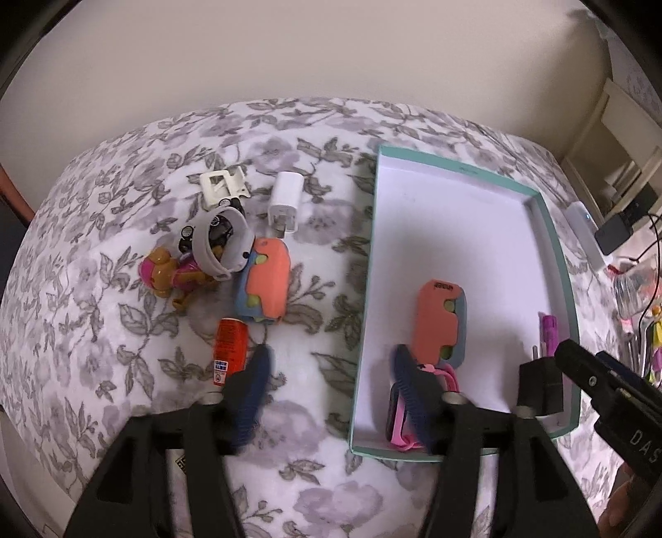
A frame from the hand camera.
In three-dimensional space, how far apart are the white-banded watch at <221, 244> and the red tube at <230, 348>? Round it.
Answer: roughly 10 centimetres
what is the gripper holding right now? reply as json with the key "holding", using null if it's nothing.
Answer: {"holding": null}
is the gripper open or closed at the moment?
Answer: the gripper is open, with its two fingers spread apart.
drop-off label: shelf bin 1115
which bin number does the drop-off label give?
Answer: the label says bin 1115.
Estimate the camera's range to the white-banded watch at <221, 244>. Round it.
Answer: roughly 22 centimetres
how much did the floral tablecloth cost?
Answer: can't tell from a photo
